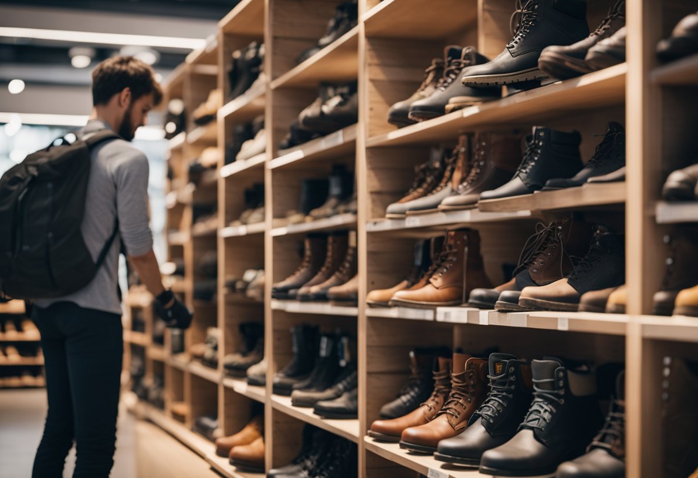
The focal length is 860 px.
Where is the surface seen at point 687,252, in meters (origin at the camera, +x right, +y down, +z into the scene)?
(0.73, 0.03, 1.83)

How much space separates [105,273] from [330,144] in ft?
3.71

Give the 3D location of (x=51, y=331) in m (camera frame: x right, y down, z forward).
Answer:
(-0.94, 0.29, 2.70)

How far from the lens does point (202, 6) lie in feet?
25.2

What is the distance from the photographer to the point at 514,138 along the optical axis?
2.67 metres

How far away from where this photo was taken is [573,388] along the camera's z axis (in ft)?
7.27

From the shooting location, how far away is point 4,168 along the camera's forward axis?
10.8 m

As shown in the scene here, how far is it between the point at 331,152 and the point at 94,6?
4438 millimetres

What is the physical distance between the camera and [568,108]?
247cm

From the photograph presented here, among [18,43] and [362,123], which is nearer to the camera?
[362,123]

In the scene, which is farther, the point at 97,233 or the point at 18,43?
the point at 18,43

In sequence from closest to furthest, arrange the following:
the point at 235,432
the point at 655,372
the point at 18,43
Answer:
1. the point at 655,372
2. the point at 235,432
3. the point at 18,43

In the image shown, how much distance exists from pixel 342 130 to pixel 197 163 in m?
2.34

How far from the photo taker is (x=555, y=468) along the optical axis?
85.8 inches

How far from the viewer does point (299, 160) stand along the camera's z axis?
3896 mm

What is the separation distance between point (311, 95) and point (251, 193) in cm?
79

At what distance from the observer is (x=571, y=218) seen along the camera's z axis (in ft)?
7.61

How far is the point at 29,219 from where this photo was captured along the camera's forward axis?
2.68 metres

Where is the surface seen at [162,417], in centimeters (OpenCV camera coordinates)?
(-133, 127, 611)

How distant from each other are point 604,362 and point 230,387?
2.56m

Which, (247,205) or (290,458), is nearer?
(290,458)

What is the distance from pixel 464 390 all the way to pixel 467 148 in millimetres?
769

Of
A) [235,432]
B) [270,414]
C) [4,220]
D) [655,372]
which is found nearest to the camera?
[655,372]
